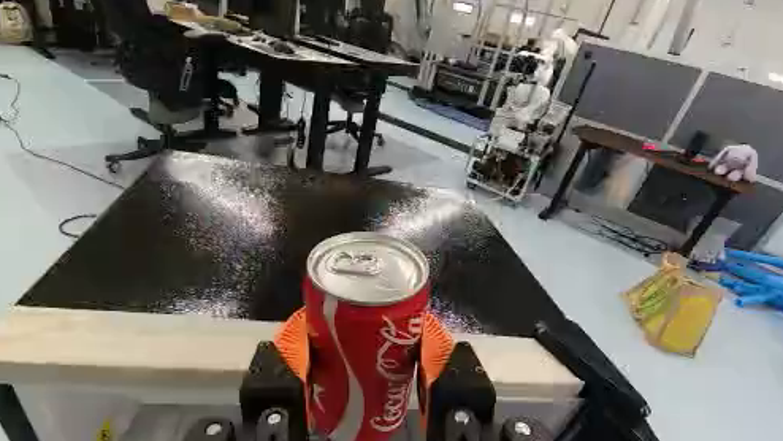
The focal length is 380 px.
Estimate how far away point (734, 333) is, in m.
2.02
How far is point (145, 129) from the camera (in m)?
2.69
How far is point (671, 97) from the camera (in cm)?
266.2
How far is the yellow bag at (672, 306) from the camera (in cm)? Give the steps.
Actual size ≈ 33.0 cm
Edge pixels: (647, 337), (694, 280)
Apparent size = sqrt((694 - 647)^2 + (337 - 280)^2) = 74 px
Depth = focal length * actual size / apparent size = 380 * 33.0 / 74 = 169.5 cm
